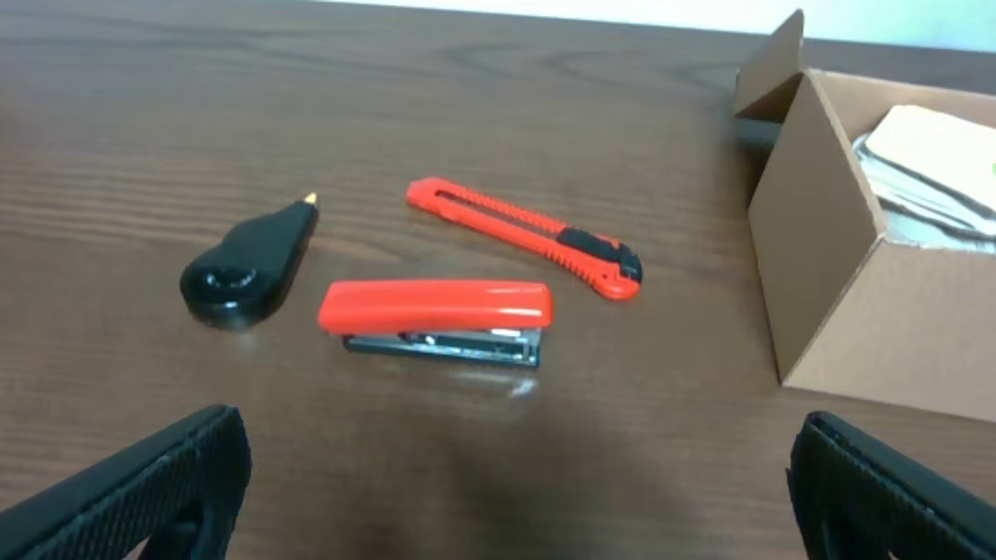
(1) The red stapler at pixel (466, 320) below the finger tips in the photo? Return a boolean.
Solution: False.
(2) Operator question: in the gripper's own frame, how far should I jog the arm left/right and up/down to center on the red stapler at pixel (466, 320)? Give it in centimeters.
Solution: Move 2.2 cm to the left and 7.3 cm down.
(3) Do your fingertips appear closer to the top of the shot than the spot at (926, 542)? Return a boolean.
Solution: True.
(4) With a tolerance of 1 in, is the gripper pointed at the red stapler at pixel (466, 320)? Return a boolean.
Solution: false
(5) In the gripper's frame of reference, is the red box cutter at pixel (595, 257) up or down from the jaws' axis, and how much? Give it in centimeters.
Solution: You'd move 8.0 cm down.
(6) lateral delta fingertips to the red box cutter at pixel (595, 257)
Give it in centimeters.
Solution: Maybe 4.2 cm to the right.
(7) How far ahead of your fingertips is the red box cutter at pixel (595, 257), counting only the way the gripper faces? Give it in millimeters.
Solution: 211 mm.
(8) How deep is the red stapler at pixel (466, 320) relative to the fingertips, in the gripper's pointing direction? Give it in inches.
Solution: 5.6 in along the approach axis.
